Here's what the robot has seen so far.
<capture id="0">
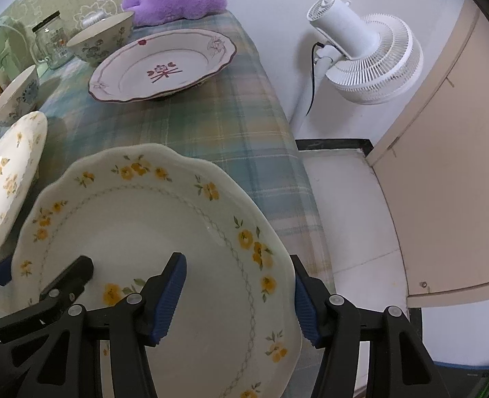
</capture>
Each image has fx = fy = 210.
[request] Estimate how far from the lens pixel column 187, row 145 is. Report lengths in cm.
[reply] 16.9 centimeters, roughly.
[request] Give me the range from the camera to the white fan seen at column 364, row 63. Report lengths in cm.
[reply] Roughly 33.3 centimeters from the viewpoint.
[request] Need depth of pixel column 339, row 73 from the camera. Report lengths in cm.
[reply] Estimated at 39.5 centimeters.
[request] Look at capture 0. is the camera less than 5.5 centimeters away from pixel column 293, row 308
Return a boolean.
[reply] false
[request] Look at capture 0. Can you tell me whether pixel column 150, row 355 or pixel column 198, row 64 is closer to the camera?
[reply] The nearer one is pixel column 150, row 355.
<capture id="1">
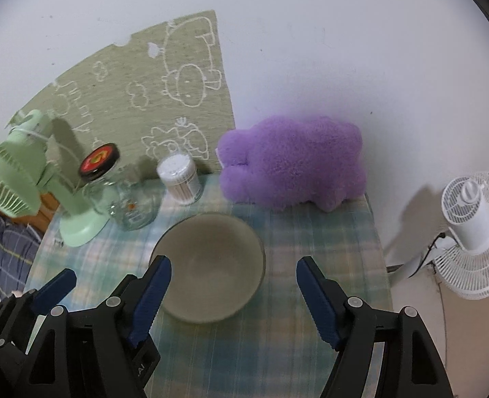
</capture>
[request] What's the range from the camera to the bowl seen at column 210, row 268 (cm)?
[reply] 24.0 centimeters from the camera.
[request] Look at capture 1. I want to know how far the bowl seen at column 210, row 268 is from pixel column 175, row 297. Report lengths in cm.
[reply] Estimated: 6.0 centimeters.
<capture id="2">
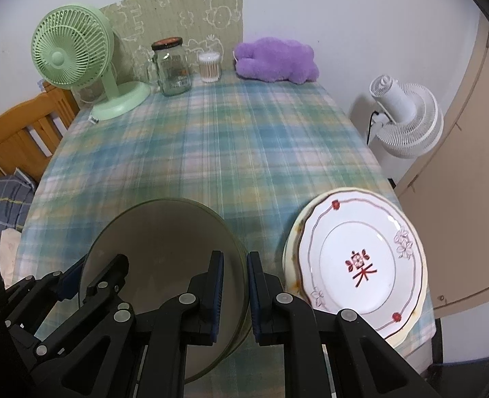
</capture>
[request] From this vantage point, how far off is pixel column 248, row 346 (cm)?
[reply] The depth is 18.3 centimeters.
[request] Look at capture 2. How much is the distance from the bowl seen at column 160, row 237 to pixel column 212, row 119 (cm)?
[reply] approx 30.7 centimeters
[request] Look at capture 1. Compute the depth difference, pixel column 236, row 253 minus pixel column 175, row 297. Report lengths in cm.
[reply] Around 4.1 centimeters deeper.
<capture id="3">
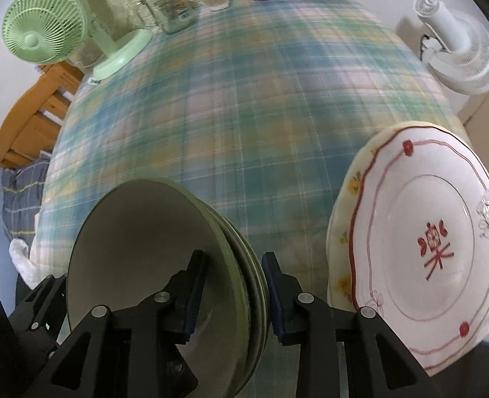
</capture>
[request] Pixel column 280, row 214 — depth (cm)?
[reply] About 16.9 centimeters.
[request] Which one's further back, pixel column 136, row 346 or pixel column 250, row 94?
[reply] I think pixel column 250, row 94.
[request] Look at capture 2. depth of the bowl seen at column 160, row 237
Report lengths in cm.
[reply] The depth is 13.9 centimeters.
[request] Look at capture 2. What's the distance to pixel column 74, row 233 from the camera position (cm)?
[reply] Roughly 24.1 centimeters.
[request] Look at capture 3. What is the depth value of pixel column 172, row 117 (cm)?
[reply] It's roughly 22.7 centimeters from the lens.
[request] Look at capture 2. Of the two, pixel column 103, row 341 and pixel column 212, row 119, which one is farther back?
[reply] Pixel column 212, row 119 is deeper.
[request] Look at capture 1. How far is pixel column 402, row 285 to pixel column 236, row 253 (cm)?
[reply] About 53.3 centimeters.
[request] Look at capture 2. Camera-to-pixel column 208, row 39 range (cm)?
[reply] It's 44.2 centimeters away.
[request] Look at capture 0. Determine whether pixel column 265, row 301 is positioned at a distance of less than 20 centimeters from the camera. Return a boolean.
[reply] true
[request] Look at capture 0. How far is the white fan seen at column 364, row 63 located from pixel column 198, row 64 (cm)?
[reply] Somewhere around 36.7 centimeters.
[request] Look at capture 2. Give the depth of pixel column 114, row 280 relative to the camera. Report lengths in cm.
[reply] Around 11.8 centimeters.
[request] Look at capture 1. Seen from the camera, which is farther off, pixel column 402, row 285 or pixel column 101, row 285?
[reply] Pixel column 402, row 285 is the more distant one.
